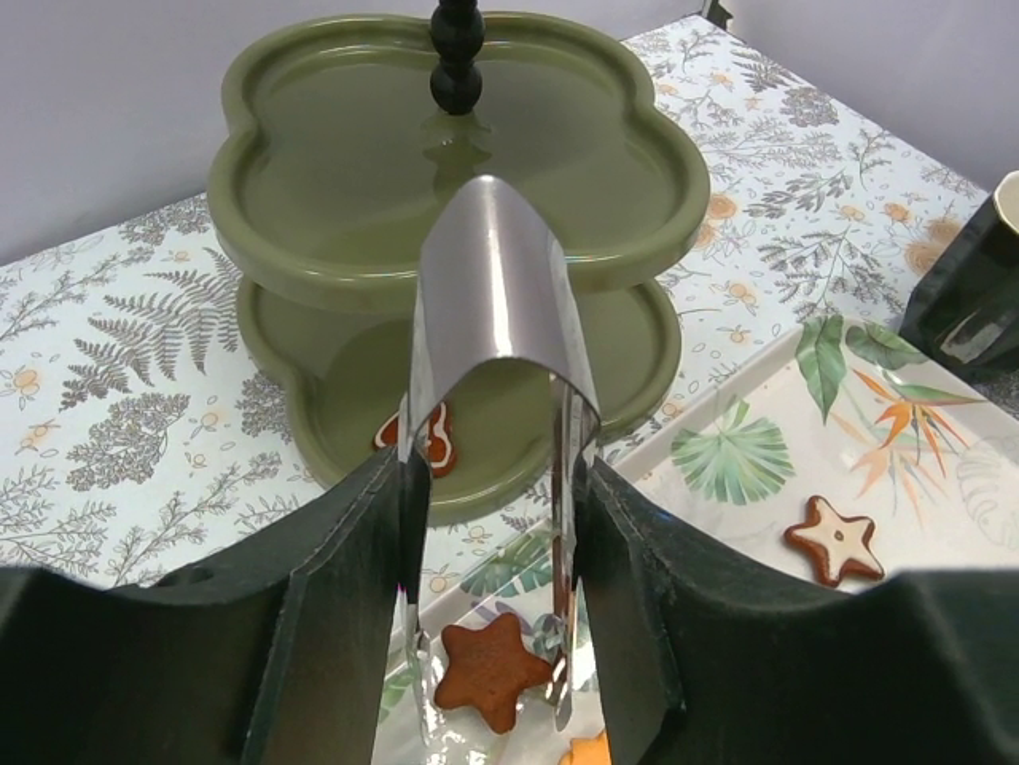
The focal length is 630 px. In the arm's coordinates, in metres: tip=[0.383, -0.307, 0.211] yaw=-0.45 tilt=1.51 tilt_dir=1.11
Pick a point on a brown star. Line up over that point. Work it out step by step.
Brown star: pixel (494, 668)
Spot straight below the gripper: (477, 644)
Gap right in the image ≈ 0.008 m
Gap up in the image ≈ -0.010 m
Image right, in the arm's axes = (cos(yaw), sin(yaw)) = (cos(-0.45), sin(-0.45)) = (0.900, -0.435)
Image up, in the arm's axes = (-sin(yaw), cos(yaw)) = (0.435, 0.900)
Move = gap right * image right + gap up * image up = 0.008 * (0.900, -0.435) + (-0.010) * (0.435, 0.900) = (0.003, -0.012) m
Target = tip + move = (0.383, -0.307) + (0.003, -0.012) = (0.386, -0.319) m
Distance to move = sqrt(0.003^2 + (-0.012)^2) = 0.012 m
Lined up already (within 0.02 m)? 0.012 < 0.02, so yes
